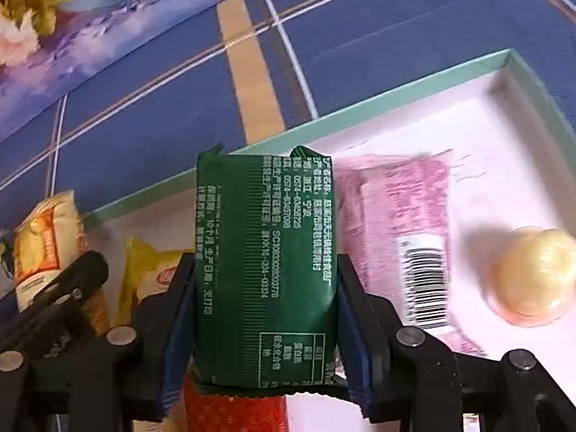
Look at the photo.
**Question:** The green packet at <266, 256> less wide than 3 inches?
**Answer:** yep

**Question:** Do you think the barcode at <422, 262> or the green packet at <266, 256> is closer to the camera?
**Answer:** Out of the barcode at <422, 262> and the green packet at <266, 256>, closest to the camera is the green packet.

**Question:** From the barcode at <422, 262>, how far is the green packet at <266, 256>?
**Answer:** distance from the barcode at <422, 262> to the green packet at <266, 256> is roughly 3 inches

